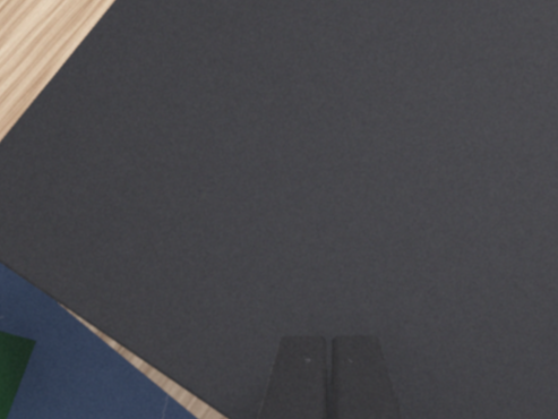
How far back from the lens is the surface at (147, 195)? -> That's 13.9 cm.
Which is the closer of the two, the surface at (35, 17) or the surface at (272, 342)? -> The surface at (272, 342), I think.
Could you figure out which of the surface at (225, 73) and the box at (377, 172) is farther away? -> The surface at (225, 73) is deeper.
